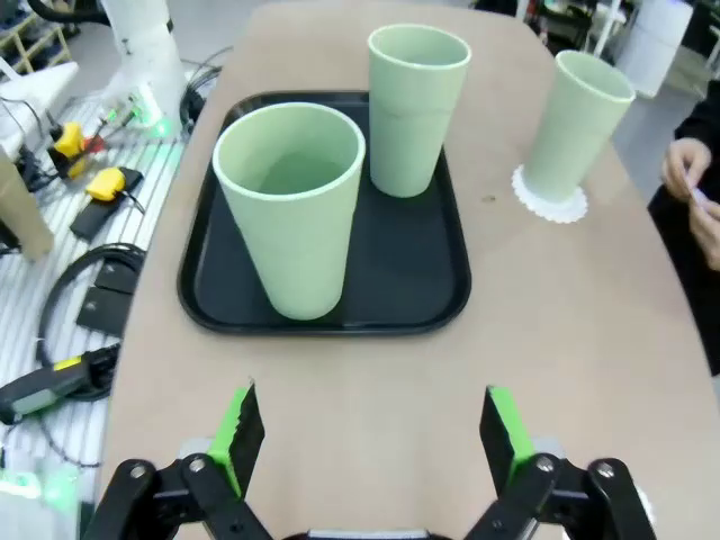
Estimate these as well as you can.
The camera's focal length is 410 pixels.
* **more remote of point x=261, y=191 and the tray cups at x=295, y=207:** Point x=261, y=191
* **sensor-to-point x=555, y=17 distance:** 84.1 inches
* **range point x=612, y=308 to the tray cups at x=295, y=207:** 13.1 inches
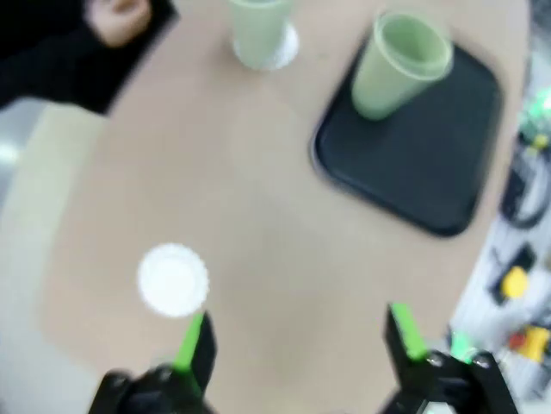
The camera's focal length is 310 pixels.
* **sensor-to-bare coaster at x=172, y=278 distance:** 16.2 inches
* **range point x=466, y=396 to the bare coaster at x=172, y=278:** 15.5 inches
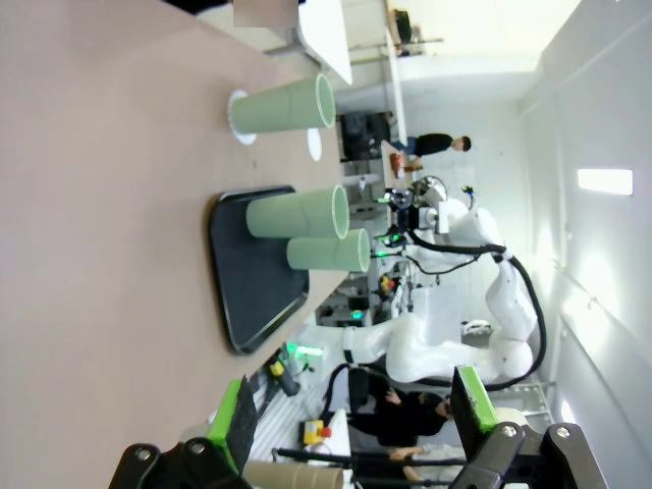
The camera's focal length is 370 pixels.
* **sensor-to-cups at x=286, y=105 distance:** 21.4 inches
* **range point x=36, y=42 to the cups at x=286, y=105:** 14.9 inches
